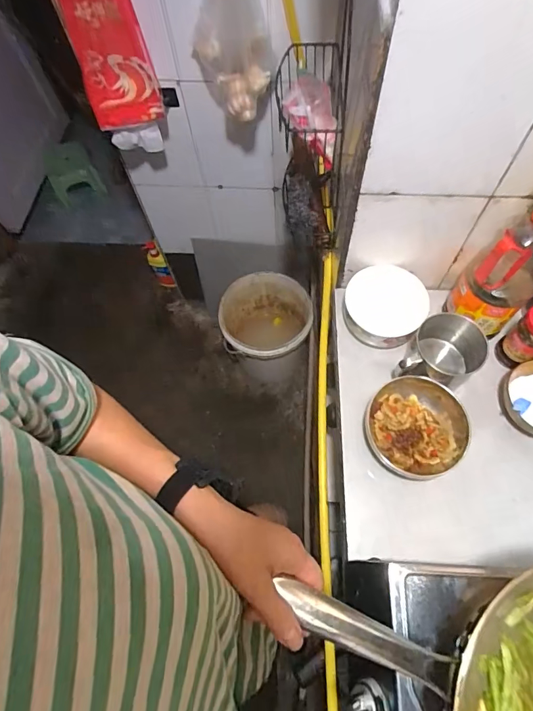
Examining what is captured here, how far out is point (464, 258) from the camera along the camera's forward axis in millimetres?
721

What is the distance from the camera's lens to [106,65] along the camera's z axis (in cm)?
75.2

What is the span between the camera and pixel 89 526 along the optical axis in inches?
9.20

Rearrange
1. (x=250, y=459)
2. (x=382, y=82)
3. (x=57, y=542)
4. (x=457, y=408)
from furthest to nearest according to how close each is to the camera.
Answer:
(x=250, y=459), (x=457, y=408), (x=382, y=82), (x=57, y=542)

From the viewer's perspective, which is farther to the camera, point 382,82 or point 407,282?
point 407,282

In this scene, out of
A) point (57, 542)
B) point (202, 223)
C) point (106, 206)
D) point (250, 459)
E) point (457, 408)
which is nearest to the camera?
point (57, 542)

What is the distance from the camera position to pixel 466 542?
604 mm

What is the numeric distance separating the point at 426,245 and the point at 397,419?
308 mm

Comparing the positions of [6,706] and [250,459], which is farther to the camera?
[250,459]

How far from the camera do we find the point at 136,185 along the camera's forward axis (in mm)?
1153

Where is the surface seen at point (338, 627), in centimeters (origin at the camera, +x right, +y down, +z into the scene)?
(6.6, 23.5, 37.5)

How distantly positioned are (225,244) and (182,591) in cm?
117.4

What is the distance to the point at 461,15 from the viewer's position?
14.70 inches

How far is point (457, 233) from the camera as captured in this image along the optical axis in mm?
655

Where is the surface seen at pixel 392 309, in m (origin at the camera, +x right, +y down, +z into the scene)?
(0.224, -0.085, 0.694)

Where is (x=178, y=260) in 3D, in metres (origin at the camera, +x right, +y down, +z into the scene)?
(-0.304, -0.353, 1.458)

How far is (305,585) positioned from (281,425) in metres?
1.076

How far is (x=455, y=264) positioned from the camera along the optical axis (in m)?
0.743

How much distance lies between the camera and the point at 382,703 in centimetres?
48.7

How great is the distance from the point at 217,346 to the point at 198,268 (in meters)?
0.312

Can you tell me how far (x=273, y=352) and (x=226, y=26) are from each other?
0.796 metres

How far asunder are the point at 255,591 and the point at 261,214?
3.403 feet

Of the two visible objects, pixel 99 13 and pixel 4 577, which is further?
pixel 99 13
